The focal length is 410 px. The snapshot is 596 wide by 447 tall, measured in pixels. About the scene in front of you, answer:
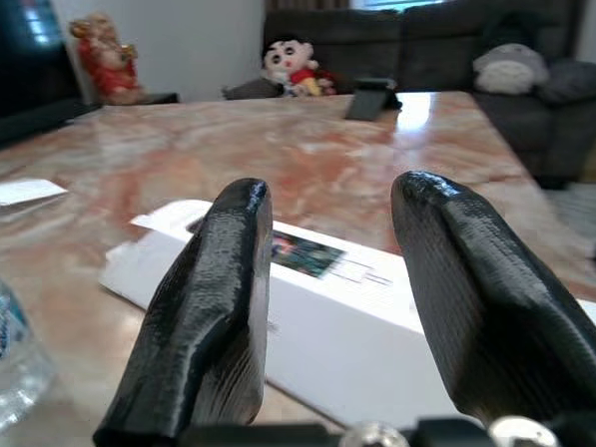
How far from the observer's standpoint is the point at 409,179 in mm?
94

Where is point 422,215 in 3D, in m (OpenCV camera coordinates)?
(0.025, -0.002, 0.080)

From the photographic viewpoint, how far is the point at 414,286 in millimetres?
89

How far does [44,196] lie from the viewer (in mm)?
491

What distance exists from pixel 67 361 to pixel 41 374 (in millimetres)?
31

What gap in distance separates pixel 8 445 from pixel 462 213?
25.5 centimetres

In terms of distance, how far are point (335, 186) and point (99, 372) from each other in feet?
1.02

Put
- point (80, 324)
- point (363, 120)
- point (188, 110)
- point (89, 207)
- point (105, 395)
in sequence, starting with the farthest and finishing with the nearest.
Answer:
point (188, 110) > point (363, 120) > point (89, 207) > point (80, 324) > point (105, 395)

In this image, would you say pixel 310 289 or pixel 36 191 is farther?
pixel 36 191

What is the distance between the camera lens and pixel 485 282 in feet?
0.20

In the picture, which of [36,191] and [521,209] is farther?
[36,191]

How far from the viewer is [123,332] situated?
10.82 inches

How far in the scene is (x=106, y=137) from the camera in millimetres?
819

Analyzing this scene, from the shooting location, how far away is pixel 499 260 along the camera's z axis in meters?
0.06

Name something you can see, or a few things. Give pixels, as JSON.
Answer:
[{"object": "white box", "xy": [317, 318]}]

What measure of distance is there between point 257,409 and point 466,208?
0.172 ft

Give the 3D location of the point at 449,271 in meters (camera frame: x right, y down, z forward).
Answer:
(0.026, 0.008, 0.068)

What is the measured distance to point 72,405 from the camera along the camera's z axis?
231mm
